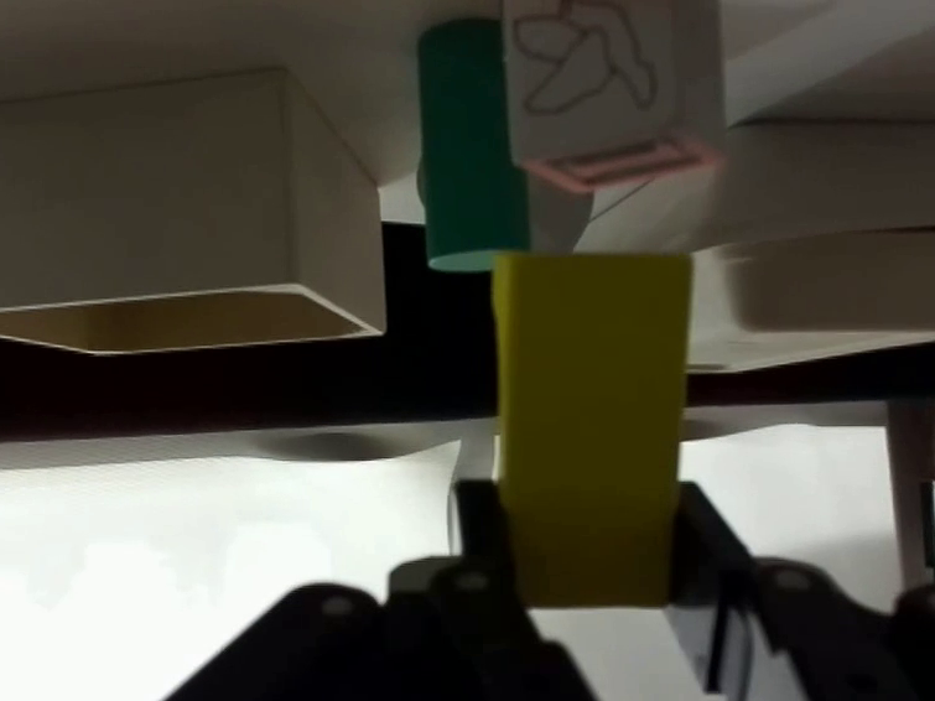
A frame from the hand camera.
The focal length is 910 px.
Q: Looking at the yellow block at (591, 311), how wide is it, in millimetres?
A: 29 mm, roughly.
